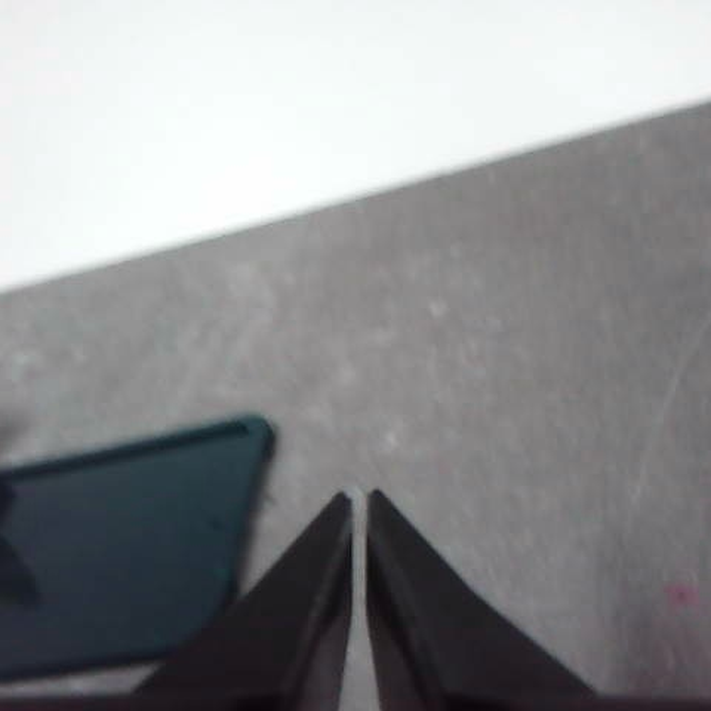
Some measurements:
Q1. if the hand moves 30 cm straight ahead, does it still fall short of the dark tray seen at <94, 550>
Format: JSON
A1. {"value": false}

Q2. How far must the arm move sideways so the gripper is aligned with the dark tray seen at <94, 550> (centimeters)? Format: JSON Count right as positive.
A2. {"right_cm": -14.6}

